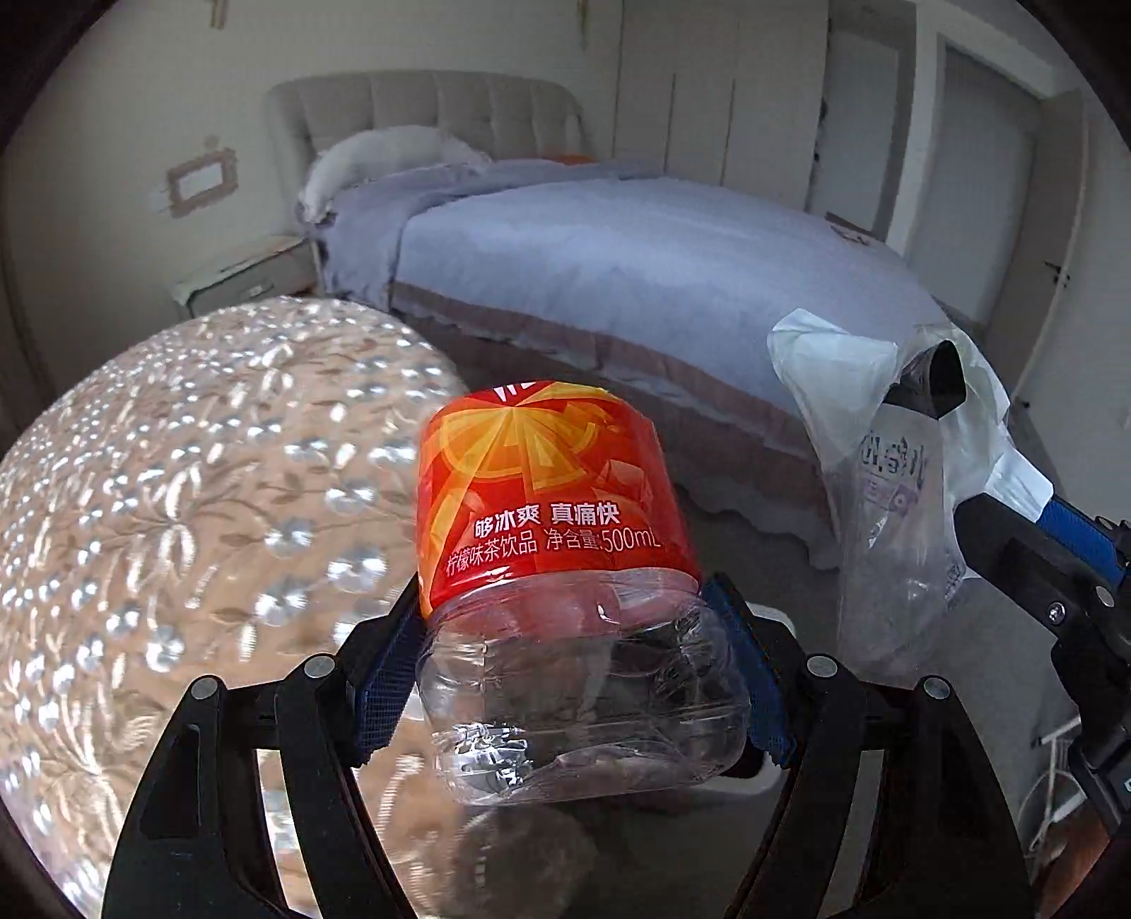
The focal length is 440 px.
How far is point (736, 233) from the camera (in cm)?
87.1
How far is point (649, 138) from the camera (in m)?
2.509
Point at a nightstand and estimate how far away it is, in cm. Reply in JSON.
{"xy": [273, 266], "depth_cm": 100.1}
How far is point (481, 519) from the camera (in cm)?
9.1
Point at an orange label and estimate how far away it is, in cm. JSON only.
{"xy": [536, 476], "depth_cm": 9.5}
